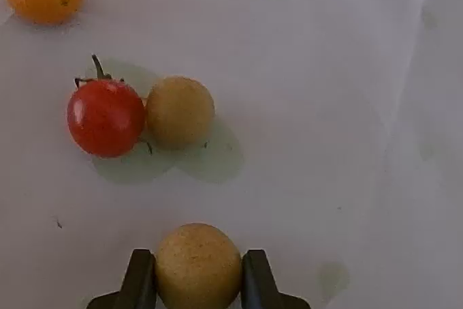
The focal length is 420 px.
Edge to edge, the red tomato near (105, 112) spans 1.0 inches.
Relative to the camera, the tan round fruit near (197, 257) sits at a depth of 4.4 inches.
